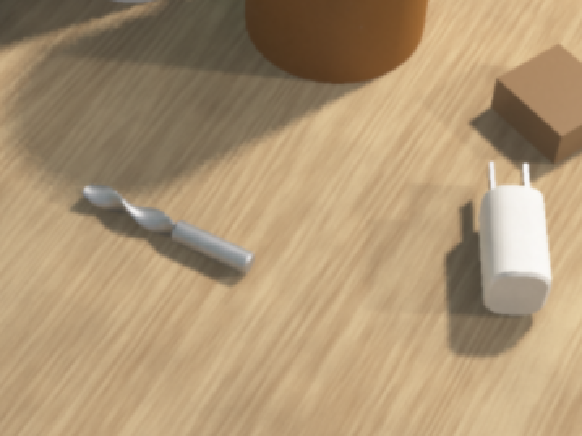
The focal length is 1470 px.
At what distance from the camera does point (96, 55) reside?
617mm

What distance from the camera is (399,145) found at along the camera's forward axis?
0.59 metres

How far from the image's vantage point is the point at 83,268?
1.807 feet

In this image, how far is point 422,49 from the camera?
62.6 cm

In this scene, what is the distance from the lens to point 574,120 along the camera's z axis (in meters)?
0.58

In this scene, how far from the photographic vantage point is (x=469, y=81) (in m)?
0.62

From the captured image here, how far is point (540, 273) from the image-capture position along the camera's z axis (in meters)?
0.53

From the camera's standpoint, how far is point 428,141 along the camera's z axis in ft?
1.95
